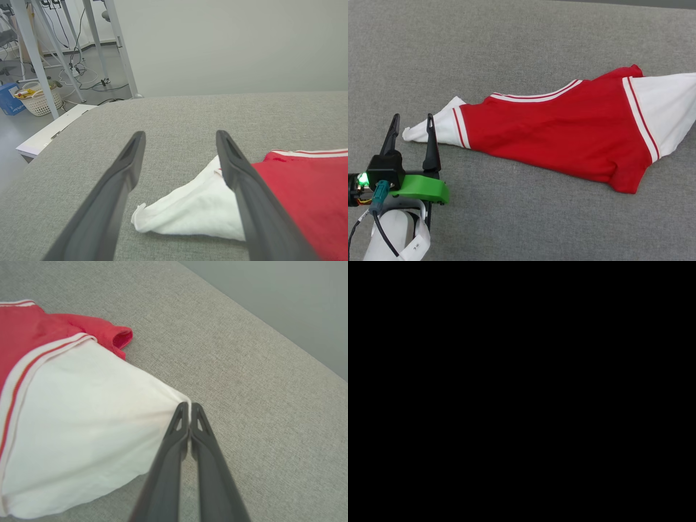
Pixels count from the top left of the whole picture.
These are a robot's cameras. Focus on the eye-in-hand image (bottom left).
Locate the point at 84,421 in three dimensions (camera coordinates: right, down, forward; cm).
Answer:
(-6.4, 2.2, 13.0)

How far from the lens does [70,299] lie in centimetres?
19.7

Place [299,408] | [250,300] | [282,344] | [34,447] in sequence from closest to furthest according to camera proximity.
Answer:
[34,447] → [299,408] → [282,344] → [250,300]

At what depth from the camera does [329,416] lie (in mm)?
205

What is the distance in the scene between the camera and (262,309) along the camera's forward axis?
16.35 inches

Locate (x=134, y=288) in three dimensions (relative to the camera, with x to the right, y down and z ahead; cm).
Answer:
(-4.8, -12.5, 21.6)

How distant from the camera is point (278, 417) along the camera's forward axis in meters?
0.193

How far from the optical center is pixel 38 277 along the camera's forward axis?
201mm

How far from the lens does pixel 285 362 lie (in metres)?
0.222

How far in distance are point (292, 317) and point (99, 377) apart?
43.4 cm

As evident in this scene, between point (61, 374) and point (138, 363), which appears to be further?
point (138, 363)

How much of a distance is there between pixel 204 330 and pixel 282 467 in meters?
0.174

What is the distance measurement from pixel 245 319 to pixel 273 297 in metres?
0.216

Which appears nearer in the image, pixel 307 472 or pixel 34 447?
pixel 34 447

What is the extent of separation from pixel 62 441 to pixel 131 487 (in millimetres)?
70

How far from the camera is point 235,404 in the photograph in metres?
0.189

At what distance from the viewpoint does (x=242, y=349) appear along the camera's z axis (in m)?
0.215
